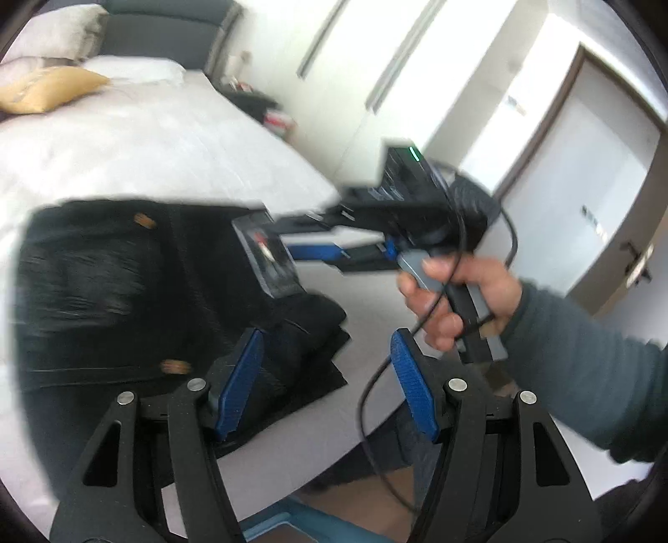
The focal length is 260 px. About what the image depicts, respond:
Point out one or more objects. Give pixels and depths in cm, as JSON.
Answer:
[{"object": "dark pants", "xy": [138, 293], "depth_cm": 15.9}, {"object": "bed", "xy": [146, 150], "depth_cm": 37.2}]

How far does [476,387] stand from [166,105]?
3.312 ft

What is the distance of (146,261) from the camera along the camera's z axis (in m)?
0.17

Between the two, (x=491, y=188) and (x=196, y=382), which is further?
(x=491, y=188)

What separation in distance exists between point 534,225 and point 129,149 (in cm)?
211.3

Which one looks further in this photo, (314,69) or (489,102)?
(314,69)

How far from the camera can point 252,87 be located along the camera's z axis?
5.662 feet

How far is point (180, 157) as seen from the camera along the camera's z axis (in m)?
0.41

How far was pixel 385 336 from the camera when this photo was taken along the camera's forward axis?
1.030 ft

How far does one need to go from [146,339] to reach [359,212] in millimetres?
188

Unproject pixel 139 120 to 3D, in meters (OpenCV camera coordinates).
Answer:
(-0.498, -0.397, 0.456)

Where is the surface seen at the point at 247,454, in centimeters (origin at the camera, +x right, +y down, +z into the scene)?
(-5.9, 13.2, 14.6)

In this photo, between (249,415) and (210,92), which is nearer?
(249,415)

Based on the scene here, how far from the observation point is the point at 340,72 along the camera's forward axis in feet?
4.51

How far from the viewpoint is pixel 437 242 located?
0.633ft

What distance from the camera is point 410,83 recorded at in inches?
44.84

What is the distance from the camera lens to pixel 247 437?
0.15m

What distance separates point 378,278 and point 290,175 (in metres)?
0.32
